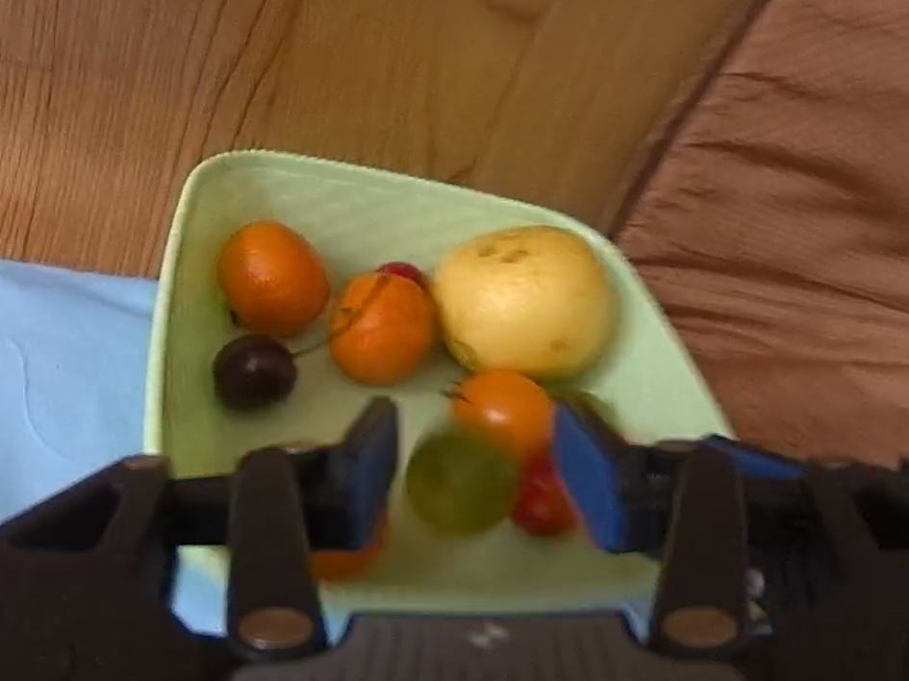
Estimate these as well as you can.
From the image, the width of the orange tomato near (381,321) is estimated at 3.4 centimetres.
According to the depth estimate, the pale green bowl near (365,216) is 26.5 centimetres from the camera.
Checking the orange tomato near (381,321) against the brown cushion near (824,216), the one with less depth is the orange tomato.
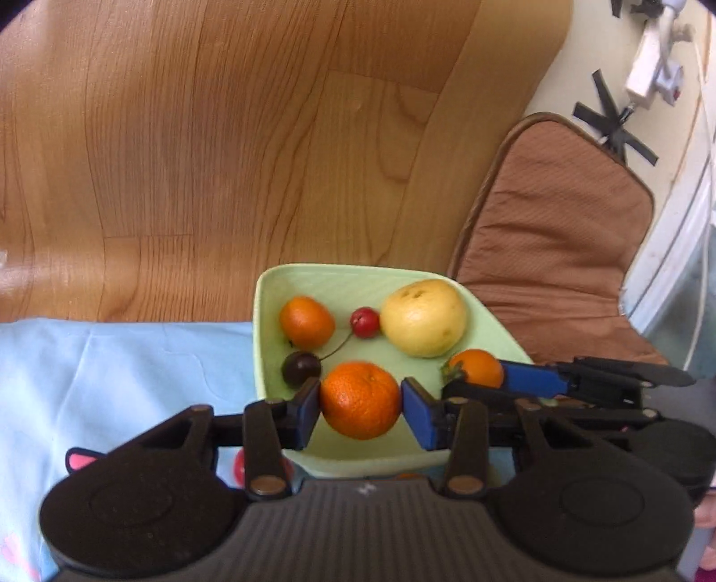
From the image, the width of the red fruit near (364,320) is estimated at 2.3 centimetres.
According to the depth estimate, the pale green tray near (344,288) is 26.7 centimetres from the camera.
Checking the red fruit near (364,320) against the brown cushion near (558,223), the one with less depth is the red fruit.
